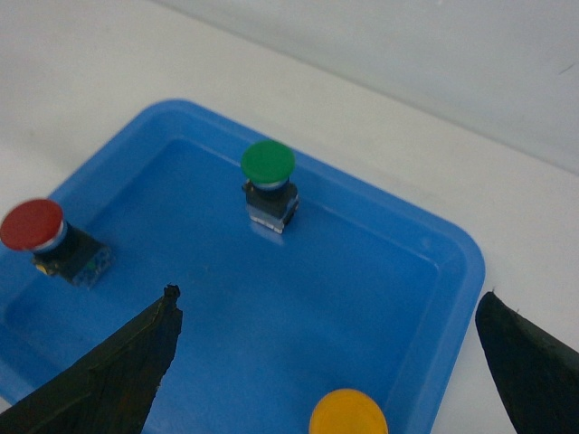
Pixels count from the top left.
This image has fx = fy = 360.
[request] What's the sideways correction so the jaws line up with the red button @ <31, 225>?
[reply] Roughly 18.2 cm to the left for the red button @ <31, 225>.
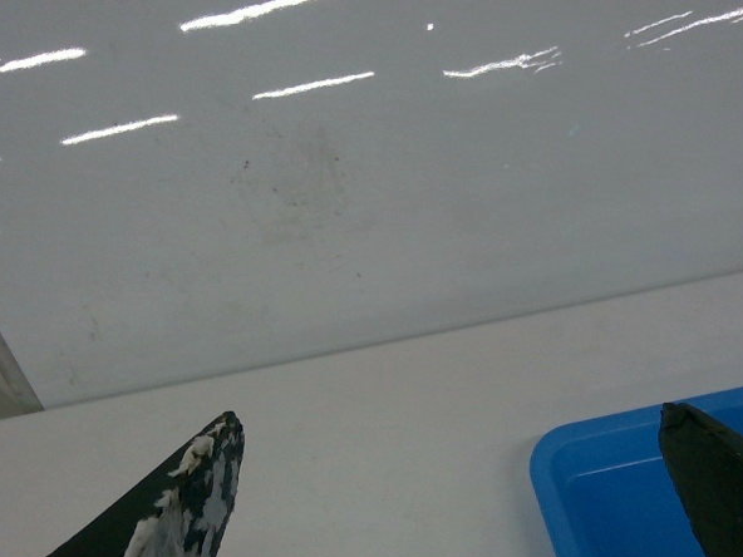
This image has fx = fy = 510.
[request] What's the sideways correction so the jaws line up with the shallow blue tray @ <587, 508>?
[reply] Roughly 10.6 cm to the right for the shallow blue tray @ <587, 508>.
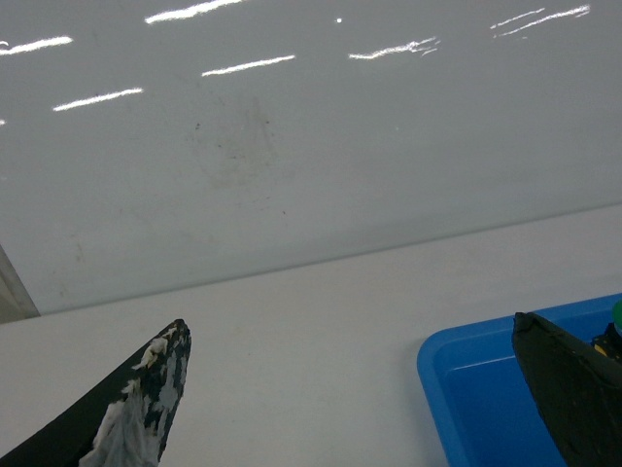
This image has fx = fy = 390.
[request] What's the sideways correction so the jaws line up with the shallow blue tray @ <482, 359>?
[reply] Roughly 13.4 cm to the right for the shallow blue tray @ <482, 359>.
